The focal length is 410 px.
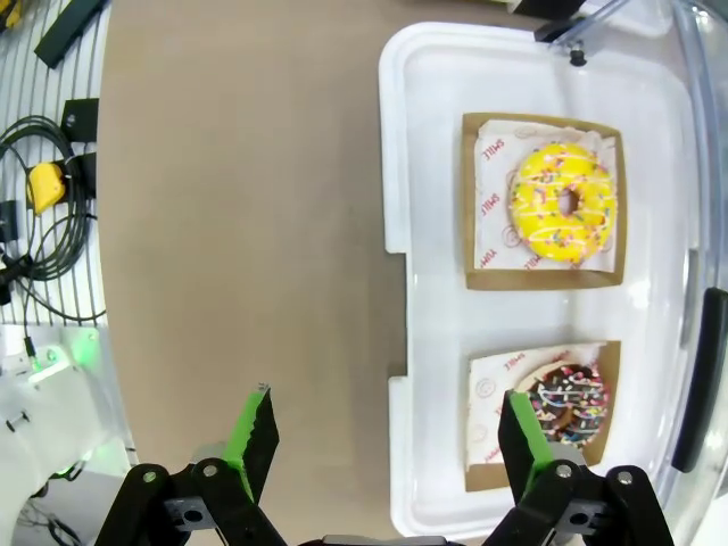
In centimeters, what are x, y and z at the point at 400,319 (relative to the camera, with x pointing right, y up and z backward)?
(2.9, -2.9, -32.9)

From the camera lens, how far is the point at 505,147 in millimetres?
302

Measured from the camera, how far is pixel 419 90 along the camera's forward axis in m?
0.291

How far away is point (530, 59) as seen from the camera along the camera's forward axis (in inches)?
11.04

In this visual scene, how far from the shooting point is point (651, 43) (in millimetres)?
272

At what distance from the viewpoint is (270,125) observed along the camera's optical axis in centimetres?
30.3

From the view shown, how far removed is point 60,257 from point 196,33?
0.359m

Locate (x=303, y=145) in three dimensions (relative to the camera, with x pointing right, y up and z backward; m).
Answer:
(-0.048, 0.108, -0.306)

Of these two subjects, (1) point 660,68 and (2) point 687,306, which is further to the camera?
(2) point 687,306

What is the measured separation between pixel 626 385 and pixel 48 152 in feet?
2.463

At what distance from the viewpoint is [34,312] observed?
1.523 ft

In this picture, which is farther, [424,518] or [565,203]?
[424,518]

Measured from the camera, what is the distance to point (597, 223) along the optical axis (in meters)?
0.282

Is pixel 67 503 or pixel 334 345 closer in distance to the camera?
pixel 334 345

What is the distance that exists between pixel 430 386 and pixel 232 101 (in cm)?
28.5

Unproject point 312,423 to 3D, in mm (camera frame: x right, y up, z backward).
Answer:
(-46, -123, -344)

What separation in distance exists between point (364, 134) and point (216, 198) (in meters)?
0.128

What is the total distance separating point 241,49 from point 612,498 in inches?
14.31

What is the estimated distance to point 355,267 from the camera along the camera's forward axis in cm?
32.2

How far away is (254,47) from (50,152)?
0.364 metres

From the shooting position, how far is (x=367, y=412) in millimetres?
343

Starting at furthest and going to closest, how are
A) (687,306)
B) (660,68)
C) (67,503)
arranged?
1. (67,503)
2. (687,306)
3. (660,68)

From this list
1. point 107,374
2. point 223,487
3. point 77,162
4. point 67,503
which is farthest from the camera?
point 67,503
